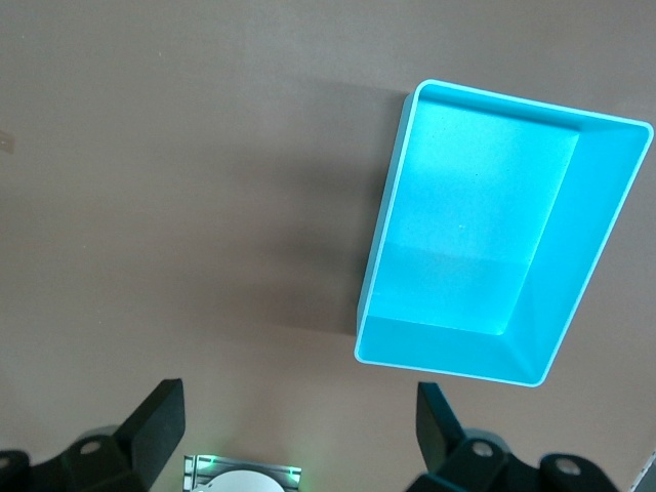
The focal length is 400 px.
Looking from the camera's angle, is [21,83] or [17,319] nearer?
[21,83]

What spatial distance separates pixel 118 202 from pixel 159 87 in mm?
156

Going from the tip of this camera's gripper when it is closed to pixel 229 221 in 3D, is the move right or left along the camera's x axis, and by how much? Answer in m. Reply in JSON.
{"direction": "left", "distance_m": 0.122}

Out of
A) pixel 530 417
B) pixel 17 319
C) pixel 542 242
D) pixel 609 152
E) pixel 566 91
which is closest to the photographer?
pixel 609 152

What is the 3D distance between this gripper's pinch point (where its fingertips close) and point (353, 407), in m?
0.503

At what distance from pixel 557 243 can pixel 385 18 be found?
340 mm

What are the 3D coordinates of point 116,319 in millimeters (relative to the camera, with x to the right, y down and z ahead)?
(-309, 103, 568)

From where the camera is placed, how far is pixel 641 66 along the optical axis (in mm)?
456

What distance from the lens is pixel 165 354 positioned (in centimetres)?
58.9

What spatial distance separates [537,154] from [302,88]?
0.299 m

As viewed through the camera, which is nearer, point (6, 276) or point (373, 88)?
point (373, 88)

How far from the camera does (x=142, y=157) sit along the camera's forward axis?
1.603 ft

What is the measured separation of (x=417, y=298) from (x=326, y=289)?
5.08 inches

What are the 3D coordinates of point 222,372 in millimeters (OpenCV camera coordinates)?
(-164, 190, 602)

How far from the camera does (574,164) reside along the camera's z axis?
0.485 metres

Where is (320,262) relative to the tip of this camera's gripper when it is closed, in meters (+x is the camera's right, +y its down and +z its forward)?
(-0.003, -0.039, 0.375)

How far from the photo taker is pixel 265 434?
64.5 centimetres

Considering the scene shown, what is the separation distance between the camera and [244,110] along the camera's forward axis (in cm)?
47.0

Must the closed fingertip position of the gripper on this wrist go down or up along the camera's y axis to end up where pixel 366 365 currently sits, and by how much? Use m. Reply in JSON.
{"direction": "down", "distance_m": 0.118}

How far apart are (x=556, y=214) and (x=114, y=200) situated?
56.9 cm

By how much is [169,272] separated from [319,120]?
0.940 feet

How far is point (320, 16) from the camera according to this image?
0.436 metres

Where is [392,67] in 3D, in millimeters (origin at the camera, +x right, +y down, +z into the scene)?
(71, -208, 455)

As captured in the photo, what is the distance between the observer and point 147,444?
0.119 metres

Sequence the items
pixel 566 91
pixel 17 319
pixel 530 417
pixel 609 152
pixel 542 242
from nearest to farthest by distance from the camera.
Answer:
1. pixel 609 152
2. pixel 566 91
3. pixel 542 242
4. pixel 17 319
5. pixel 530 417

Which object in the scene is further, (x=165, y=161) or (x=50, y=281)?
(x=50, y=281)

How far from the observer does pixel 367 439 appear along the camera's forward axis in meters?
0.650
